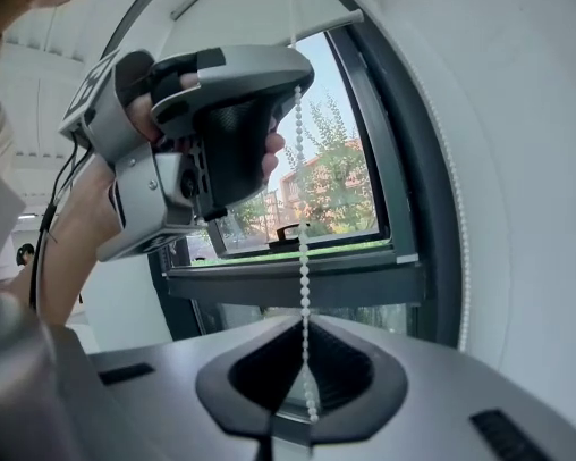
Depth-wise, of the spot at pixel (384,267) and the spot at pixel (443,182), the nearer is the spot at pixel (443,182).
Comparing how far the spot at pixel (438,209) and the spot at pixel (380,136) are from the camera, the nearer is the spot at pixel (438,209).
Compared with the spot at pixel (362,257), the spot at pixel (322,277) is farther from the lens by 4.4 cm.
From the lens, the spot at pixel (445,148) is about 14.4 cm away.
